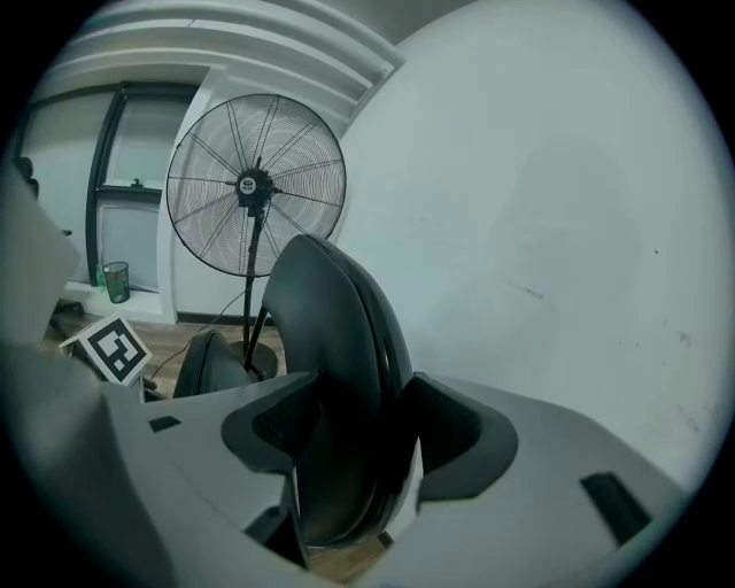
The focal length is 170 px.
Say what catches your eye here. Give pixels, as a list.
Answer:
- backrest (327, 346)

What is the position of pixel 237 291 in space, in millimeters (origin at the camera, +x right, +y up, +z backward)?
(-978, -4, -1143)

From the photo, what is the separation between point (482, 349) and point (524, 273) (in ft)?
0.50

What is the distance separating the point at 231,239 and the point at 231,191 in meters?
0.21

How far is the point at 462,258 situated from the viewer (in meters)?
0.33

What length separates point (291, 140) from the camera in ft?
1.79

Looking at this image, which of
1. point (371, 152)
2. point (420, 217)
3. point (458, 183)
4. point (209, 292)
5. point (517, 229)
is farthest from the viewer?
point (209, 292)

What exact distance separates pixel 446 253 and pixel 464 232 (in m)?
0.06

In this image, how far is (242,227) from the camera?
2.182ft

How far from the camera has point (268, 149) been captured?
546mm

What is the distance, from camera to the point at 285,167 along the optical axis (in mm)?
598

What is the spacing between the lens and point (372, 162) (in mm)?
655

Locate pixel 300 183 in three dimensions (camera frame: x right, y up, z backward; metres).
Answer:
(-0.277, 0.453, -0.639)

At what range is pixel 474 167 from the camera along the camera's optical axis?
0.31 metres

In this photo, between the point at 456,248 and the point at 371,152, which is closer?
the point at 456,248

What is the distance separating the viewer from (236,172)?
543 mm

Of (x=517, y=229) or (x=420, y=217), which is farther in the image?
(x=420, y=217)

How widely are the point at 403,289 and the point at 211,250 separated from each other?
83.4cm
